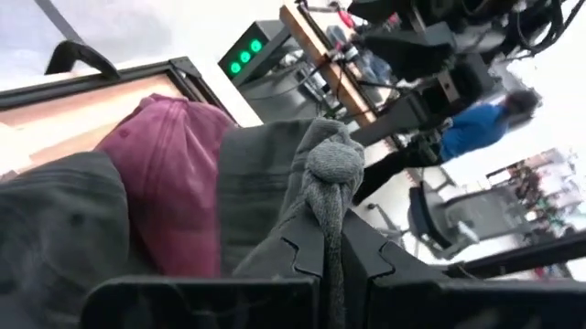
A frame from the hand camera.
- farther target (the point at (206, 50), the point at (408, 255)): point at (206, 50)
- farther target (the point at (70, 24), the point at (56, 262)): point at (70, 24)
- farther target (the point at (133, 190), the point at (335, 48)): point at (335, 48)
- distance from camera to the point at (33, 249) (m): 0.195
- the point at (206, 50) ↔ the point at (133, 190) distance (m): 2.229
